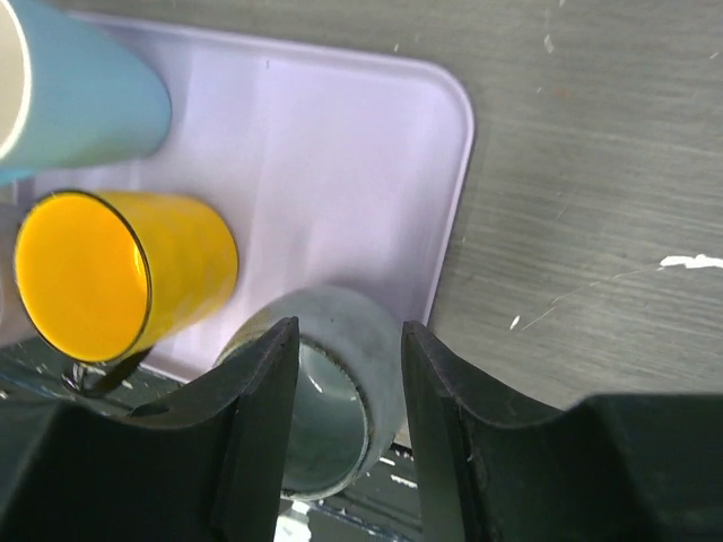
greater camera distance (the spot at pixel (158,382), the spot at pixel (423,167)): spot at pixel (158,382)
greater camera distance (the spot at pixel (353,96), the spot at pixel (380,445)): spot at pixel (353,96)
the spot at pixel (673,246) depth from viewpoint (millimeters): 217
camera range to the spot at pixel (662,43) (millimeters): 205
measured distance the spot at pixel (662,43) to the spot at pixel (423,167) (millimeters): 123
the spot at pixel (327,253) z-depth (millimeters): 267
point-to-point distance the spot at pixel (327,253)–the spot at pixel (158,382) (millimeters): 166
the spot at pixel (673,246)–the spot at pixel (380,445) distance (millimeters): 173
